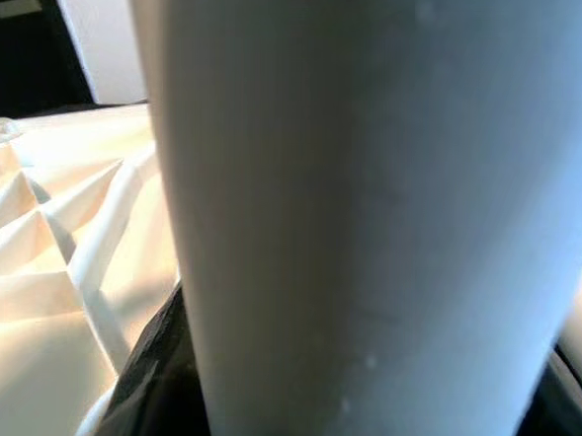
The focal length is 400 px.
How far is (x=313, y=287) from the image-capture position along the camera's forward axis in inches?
2.16

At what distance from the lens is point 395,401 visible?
0.202 ft

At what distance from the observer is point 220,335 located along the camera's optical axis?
6.2 cm

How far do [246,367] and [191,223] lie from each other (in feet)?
0.08

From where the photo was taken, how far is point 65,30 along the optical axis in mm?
584

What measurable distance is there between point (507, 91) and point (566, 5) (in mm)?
10

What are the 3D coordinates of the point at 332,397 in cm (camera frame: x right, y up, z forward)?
(0.6, -2.7, 6.1)

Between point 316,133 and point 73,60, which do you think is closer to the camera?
point 316,133

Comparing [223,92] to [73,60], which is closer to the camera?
[223,92]

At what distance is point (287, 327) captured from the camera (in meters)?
0.06

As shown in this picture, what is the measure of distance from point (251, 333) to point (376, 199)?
0.090 feet

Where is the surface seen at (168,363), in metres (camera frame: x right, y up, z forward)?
(-0.020, -0.024, 0.065)

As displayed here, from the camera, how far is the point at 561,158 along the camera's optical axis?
5.0 centimetres

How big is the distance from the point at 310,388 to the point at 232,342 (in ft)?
0.04

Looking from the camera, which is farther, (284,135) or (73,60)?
(73,60)

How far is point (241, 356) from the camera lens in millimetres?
62

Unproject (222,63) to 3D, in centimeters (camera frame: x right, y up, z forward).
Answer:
(-0.8, 1.9, 4.9)

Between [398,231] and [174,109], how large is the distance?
0.03m

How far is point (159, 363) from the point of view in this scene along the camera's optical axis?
65 mm

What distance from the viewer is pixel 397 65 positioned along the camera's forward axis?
0.04 meters
